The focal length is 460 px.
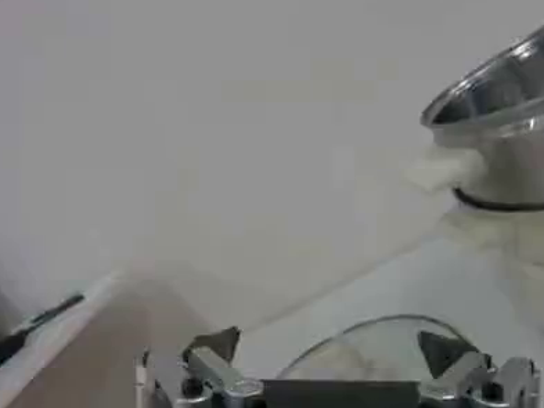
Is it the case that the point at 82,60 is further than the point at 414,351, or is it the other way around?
the point at 82,60

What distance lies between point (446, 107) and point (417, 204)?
0.268 metres

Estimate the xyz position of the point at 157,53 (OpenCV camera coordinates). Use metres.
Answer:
(-0.157, -0.208, 0.654)

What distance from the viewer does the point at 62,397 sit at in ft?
2.734

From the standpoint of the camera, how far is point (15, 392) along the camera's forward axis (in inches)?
17.97

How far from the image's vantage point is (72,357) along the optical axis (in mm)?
808

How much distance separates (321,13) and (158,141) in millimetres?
294

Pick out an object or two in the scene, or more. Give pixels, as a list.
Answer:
- round clear glass cover (352, 350)

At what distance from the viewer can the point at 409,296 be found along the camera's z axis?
0.582m

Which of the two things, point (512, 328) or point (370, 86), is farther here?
point (370, 86)

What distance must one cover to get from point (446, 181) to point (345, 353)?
297mm

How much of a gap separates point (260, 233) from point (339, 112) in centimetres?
22.0

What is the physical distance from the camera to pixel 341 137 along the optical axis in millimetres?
662

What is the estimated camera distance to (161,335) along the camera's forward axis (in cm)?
79.0

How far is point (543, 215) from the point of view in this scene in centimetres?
29.9

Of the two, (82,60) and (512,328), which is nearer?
(512,328)

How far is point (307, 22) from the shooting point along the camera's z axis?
621mm

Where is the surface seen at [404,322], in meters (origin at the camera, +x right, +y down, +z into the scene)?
(0.161, 0.144, 0.535)
